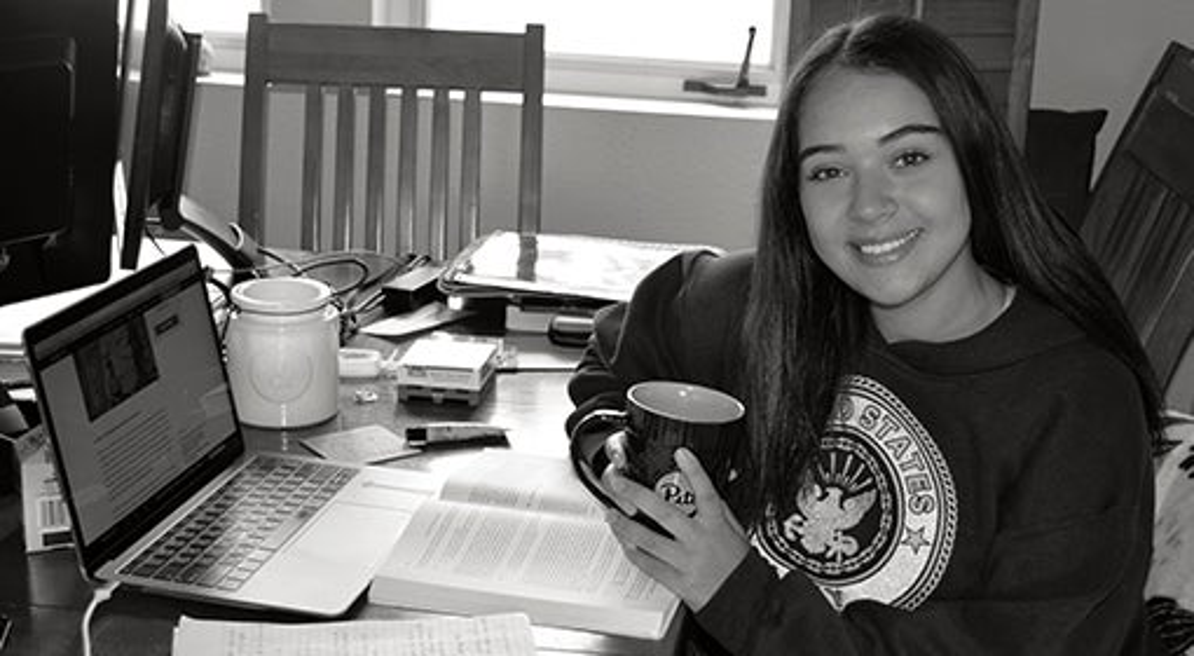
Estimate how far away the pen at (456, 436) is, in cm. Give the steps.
Opposite edges: (404, 437), (507, 433)
True span across the view ≈ 10.5 cm
Span in the image = √((507 - 404)² + (437 - 433)²) = 103 px
Focal length ≈ 1430 px
Depth = focal length × true span / span in the image = 1430 × 10.5 / 103 = 145.8 cm
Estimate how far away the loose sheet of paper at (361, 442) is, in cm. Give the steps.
Opposite edges: (300, 441), (420, 451)
True span across the view ≈ 12.1 cm
Span in the image = √((420 - 300)² + (451 - 441)²) = 120 px
Depth = focal length × true span / span in the image = 1430 × 12.1 / 120 = 144.2 cm
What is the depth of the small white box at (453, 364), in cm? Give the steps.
Opposite edges: (399, 359), (495, 367)
True span across the view ≈ 10.7 cm
Span in the image = √((495 - 399)² + (367 - 359)²) = 96 px
Depth = focal length × true span / span in the image = 1430 × 10.7 / 96 = 159.4 cm
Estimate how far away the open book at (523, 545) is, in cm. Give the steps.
Opposite edges: (381, 566), (678, 605)
True span across the view ≈ 24.3 cm
Span in the image = √((678 - 381)² + (605 - 566)²) = 300 px
Depth = focal length × true span / span in the image = 1430 × 24.3 / 300 = 115.8 cm
